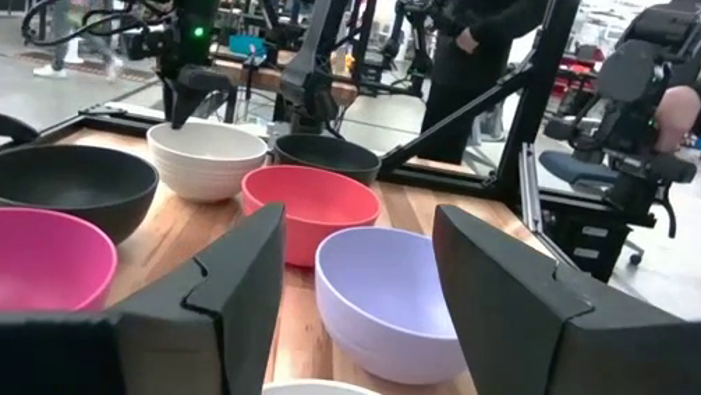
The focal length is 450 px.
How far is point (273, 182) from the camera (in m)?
0.532
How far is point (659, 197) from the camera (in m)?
0.824
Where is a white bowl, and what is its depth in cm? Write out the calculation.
Pixel: (209, 145)
Opposite edges: (148, 139), (266, 152)
Size in pixels = sqrt((266 - 148)^2 + (152 - 139)^2) = 119 px
Physical size ≈ 15.3 cm
Distance = focal length * physical size / size in pixels = 450 * 15.3 / 119 = 57.9 cm
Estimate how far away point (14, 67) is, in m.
4.232
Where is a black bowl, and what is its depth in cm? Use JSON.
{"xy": [89, 183], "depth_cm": 47.7}
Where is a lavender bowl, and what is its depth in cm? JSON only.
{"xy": [381, 299], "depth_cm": 39.7}
